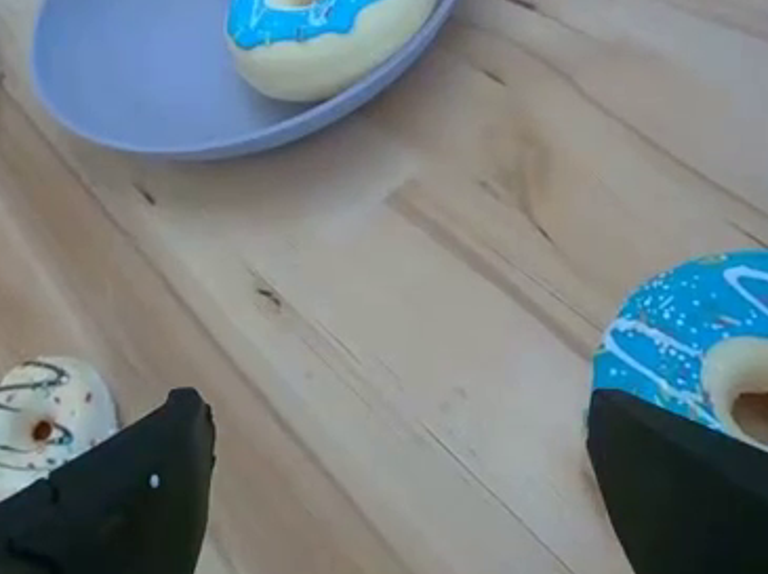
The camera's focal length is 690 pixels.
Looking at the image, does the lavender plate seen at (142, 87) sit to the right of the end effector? No
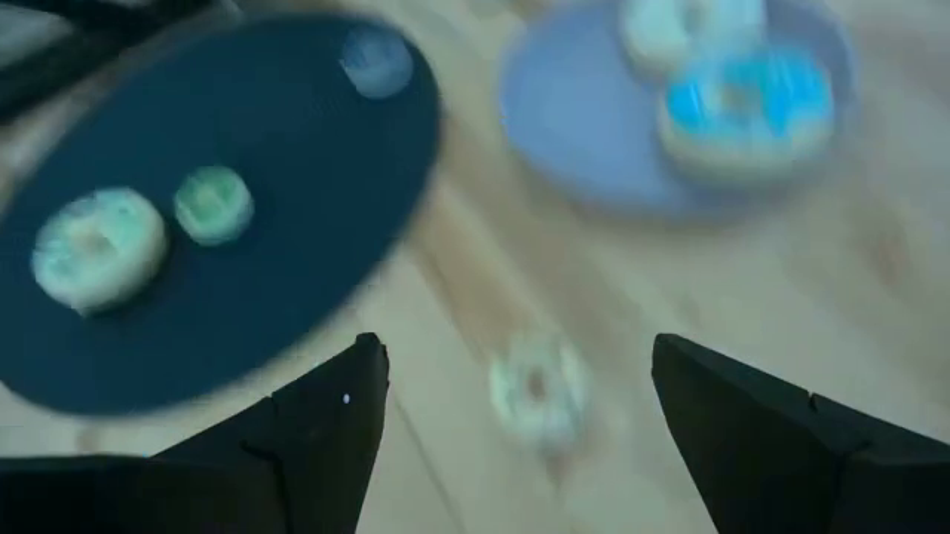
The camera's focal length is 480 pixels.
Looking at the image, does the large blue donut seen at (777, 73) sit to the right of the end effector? Yes
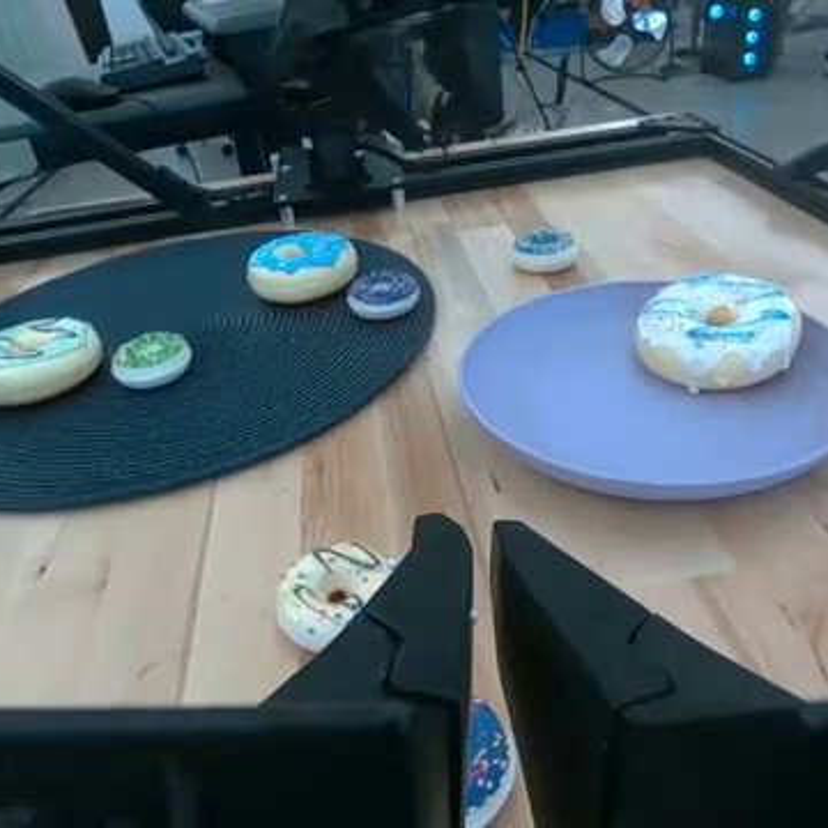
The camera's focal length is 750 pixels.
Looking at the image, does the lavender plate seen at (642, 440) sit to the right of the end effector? Yes
